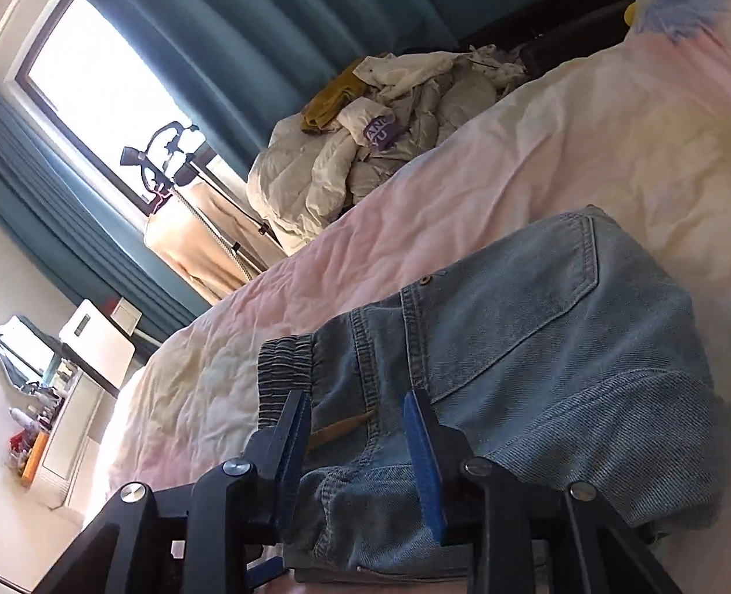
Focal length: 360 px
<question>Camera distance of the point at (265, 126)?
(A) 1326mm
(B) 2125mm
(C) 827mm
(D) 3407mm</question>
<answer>(A) 1326mm</answer>
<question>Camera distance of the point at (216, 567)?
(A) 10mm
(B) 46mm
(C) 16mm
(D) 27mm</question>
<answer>(B) 46mm</answer>
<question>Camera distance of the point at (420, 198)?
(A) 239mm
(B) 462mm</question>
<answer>(B) 462mm</answer>
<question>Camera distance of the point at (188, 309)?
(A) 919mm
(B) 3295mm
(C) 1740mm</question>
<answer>(C) 1740mm</answer>
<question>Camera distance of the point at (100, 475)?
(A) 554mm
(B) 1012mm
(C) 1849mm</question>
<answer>(A) 554mm</answer>
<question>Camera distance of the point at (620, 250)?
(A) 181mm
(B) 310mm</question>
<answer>(A) 181mm</answer>
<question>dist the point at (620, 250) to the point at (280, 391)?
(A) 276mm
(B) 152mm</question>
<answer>(A) 276mm</answer>
